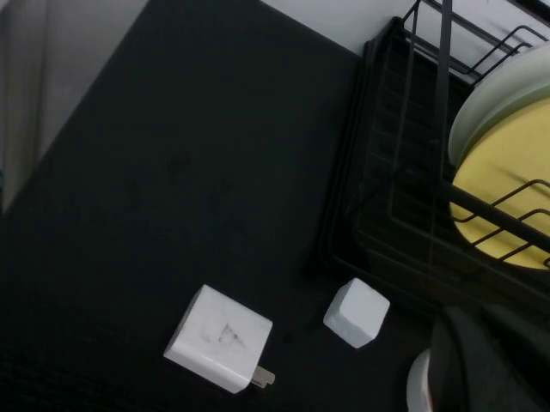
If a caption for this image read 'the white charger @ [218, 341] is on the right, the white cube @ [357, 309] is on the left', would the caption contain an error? yes
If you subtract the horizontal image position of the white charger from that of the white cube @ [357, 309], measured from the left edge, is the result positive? yes
